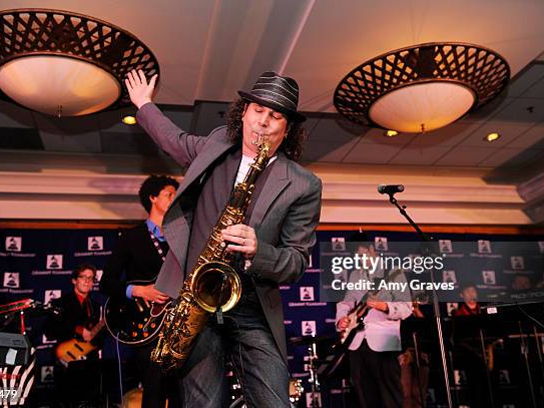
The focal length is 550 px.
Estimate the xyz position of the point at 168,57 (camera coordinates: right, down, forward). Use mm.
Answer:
(-979, -1387, 5171)

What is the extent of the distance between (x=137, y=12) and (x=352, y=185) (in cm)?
477

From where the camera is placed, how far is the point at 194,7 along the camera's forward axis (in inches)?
177

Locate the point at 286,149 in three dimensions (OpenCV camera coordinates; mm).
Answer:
(58, -226, 2280)

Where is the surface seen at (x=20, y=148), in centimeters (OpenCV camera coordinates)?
(-345, -76, 746)

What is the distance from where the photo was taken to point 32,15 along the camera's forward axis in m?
4.18

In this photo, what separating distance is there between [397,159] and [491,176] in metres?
1.96

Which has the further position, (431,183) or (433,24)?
(431,183)

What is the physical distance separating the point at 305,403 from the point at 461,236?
12.7 ft

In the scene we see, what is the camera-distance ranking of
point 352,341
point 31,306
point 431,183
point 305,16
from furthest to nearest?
1. point 431,183
2. point 352,341
3. point 305,16
4. point 31,306

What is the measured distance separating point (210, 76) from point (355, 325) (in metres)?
2.95

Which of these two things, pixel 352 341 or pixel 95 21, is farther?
pixel 352 341

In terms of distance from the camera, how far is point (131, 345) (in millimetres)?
3398

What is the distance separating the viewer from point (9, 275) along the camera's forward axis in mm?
7327

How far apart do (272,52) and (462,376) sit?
5.65m

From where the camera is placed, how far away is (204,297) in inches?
72.8

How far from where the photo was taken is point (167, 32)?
4.80m

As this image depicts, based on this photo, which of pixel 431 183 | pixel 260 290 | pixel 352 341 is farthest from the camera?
pixel 431 183

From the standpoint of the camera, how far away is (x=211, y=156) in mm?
1965

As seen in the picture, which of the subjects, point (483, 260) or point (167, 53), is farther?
point (483, 260)

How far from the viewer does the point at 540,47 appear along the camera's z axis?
510 centimetres

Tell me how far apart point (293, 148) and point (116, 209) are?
20.2 feet

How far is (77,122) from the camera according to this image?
22.1ft
